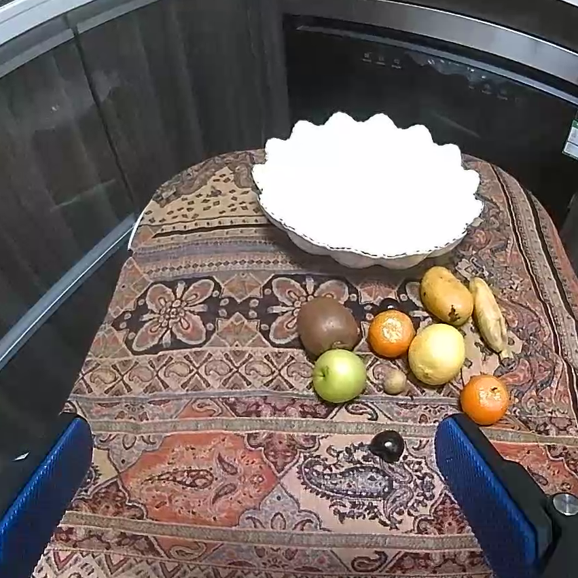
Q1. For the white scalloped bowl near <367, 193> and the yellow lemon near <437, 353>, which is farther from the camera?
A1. the white scalloped bowl

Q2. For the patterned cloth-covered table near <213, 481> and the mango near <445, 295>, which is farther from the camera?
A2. the mango

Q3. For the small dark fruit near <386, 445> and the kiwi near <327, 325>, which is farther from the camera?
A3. the kiwi

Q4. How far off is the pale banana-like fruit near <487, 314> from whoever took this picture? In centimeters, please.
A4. approximately 38.9 cm

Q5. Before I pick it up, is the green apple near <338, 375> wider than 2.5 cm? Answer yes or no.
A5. yes

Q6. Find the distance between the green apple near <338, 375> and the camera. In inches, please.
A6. approximately 13.7 in

